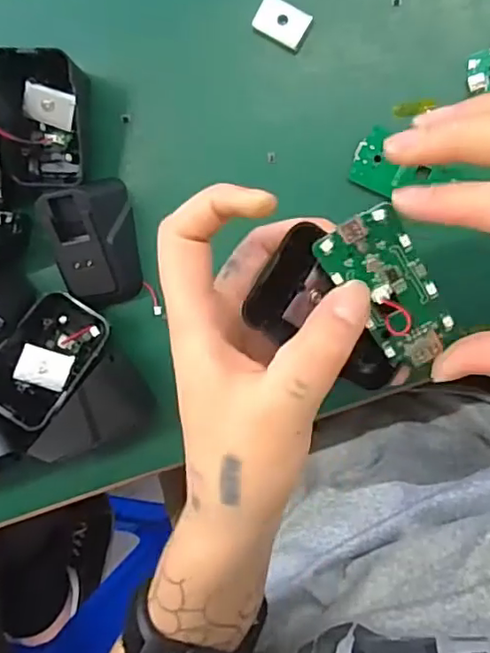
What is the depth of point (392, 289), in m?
0.204
